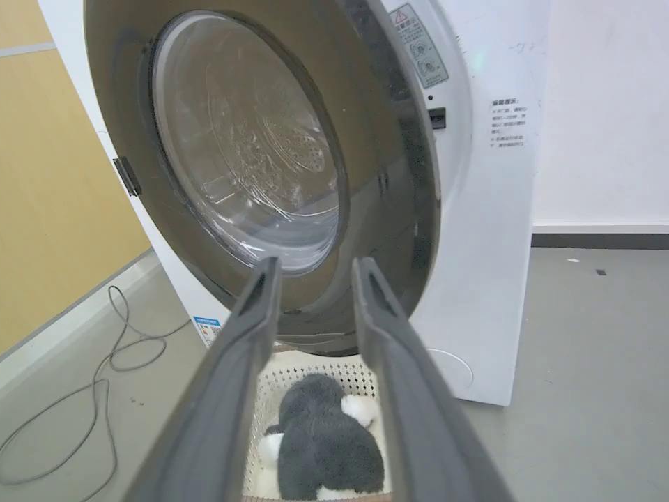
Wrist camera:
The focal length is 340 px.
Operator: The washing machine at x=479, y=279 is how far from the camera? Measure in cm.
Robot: 44.3 cm.
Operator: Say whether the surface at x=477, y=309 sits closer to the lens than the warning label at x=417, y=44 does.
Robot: no
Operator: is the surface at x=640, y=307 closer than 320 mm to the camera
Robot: no
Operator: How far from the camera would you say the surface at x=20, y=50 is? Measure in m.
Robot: Looks like 0.823 m.
